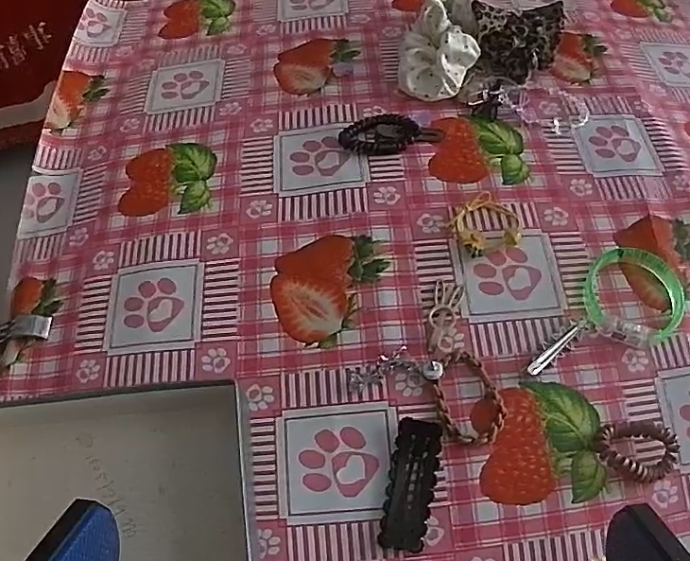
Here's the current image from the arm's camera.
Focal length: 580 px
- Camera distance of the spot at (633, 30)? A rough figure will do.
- 21 inches
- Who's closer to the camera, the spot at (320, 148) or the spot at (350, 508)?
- The spot at (350, 508)
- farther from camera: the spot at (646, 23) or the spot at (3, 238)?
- The spot at (3, 238)
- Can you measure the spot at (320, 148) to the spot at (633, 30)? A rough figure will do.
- 15 inches
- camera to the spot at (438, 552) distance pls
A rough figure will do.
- 12 inches
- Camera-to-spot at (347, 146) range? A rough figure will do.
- 18 inches
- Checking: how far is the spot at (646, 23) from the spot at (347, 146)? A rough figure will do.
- 16 inches
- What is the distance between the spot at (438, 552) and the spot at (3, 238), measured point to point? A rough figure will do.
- 45 inches
